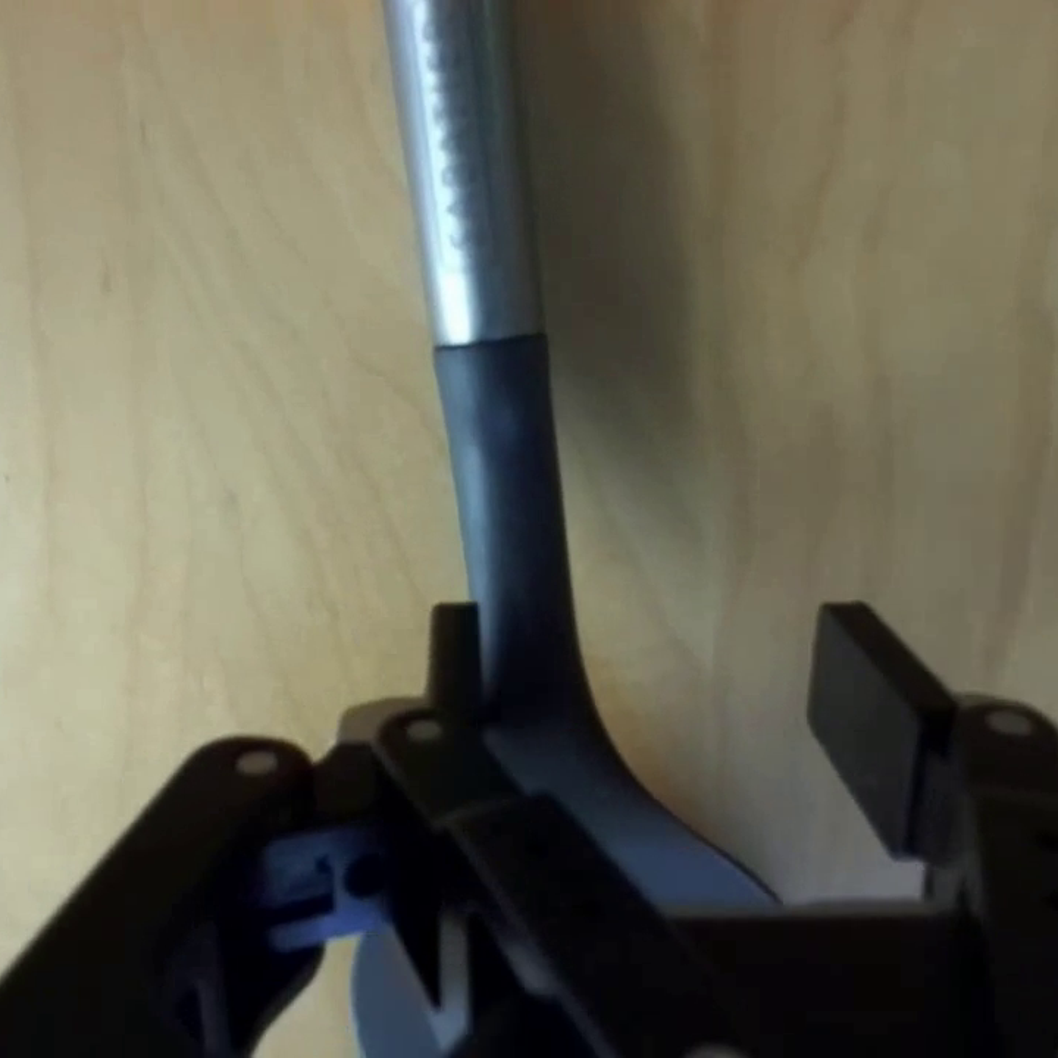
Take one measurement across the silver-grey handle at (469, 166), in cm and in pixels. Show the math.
Real size ≈ 1.7 cm
Opposite edges: (408, 175), (523, 159)
Apparent size = √((523 - 408)² + (175 - 159)²) = 116 px
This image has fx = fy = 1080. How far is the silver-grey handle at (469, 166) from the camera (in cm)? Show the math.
Distance = focal length × real size / apparent size = 1080 × 1.7 / 116 = 15.8 cm
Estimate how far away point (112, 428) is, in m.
0.194
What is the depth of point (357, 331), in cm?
18.6
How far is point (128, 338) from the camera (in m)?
0.189
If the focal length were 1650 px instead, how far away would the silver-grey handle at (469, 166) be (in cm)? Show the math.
Distance = focal length × real size / apparent size = 1650 × 1.7 / 116 = 24.2 cm
